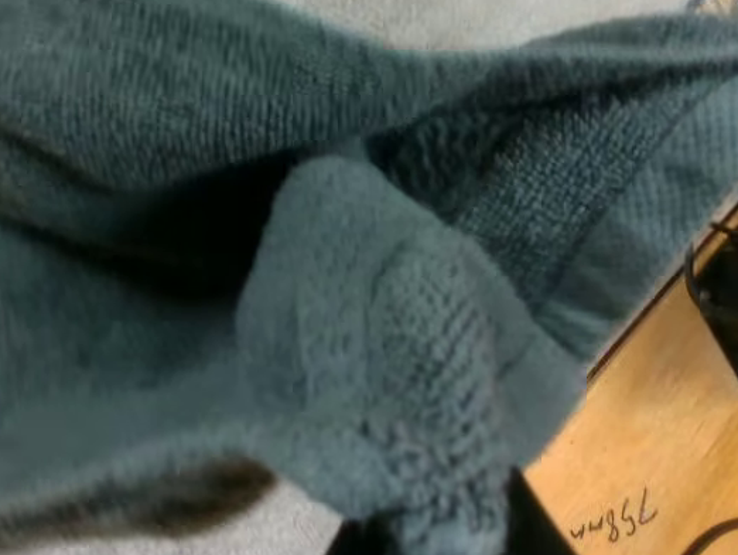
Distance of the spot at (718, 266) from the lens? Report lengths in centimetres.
53.8 cm
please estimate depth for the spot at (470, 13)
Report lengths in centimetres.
46.6 cm
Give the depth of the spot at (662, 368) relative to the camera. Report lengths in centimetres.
52.4 cm
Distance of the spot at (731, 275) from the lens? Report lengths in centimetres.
52.6 cm
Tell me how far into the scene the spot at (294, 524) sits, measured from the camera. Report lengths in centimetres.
38.5 cm
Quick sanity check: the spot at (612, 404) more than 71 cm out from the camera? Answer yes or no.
no
